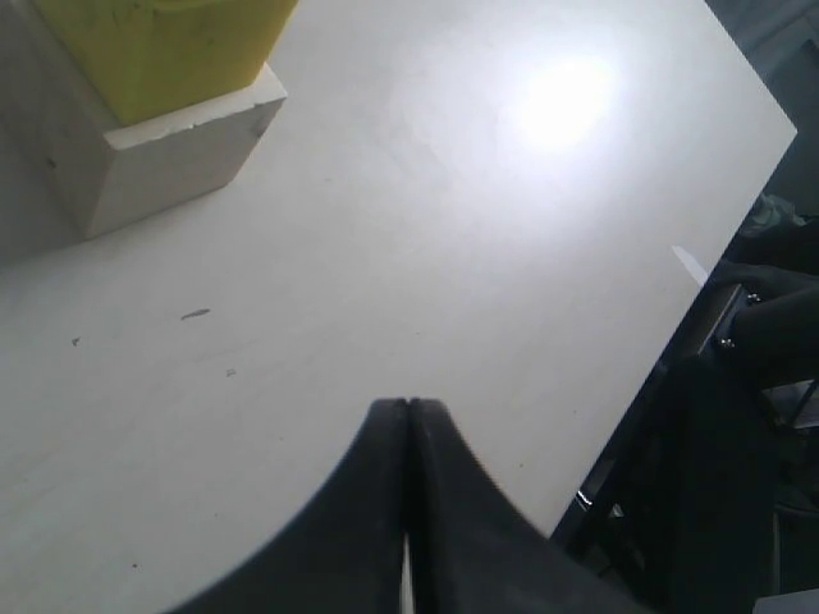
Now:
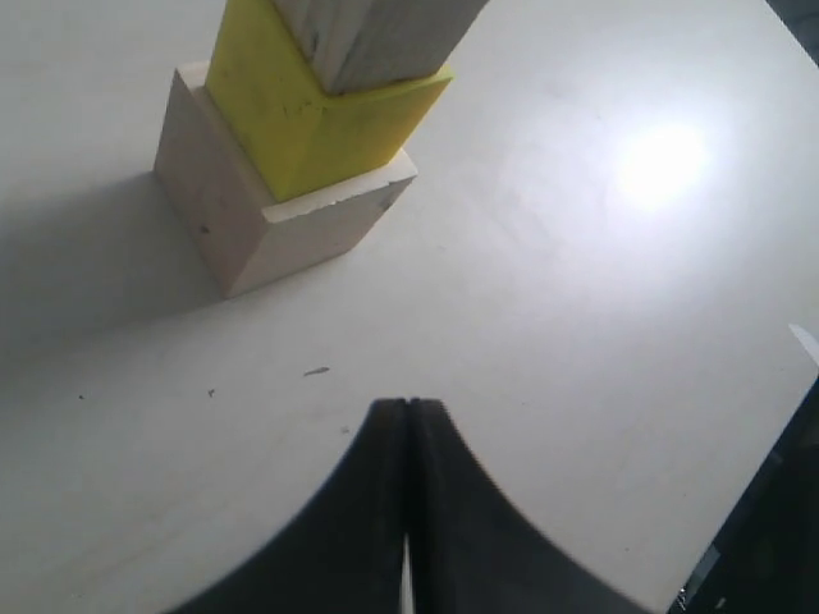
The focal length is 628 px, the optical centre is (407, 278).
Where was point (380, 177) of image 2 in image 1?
[244, 98]
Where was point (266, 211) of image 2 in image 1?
[110, 137]
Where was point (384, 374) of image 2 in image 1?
[270, 312]
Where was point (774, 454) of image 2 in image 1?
[658, 367]
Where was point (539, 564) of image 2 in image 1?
on the gripper
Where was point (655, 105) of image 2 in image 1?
[546, 33]
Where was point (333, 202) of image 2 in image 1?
[190, 126]
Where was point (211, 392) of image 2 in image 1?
[75, 341]
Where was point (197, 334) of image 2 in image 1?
[53, 280]
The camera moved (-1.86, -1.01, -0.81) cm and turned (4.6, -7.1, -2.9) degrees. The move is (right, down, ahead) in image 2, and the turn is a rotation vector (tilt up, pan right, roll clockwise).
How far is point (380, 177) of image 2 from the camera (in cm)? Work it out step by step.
In image 1: (244, 98)
Lens distortion: small
With the camera's turn undone = (244, 98) rotated by (-4.6, 7.1, 2.9) degrees = (335, 149)
Parallax in x = 335 − 380 = -45 px
Pixels from centre = 335 − 407 = -72 px
Depth = (focal length × move right − pixels from centre × move ahead) ÷ parallax = (628 × (-1.86) − (-72) × (-0.81)) ÷ (-45) = (-1168.08 − 58.32) ÷ (-45) = -1226.4 ÷ (-45) = 27.3 cm
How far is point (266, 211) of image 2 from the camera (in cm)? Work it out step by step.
In image 1: (110, 137)
Lens distortion: small
With the camera's turn undone = (110, 137) rotated by (-4.6, 7.1, 2.9) degrees = (210, 183)
Parallax in x = 210 − 266 = -56 px
Pixels from centre = 210 − 407 = -197 px
Depth = (focal length × move right − pixels from centre × move ahead) ÷ parallax = (628 × (-1.86) − (-197) × (-0.81)) ÷ (-56) = (-1168.08 − 159.57) ÷ (-56) = -1327.65 ÷ (-56) = 23.7 cm
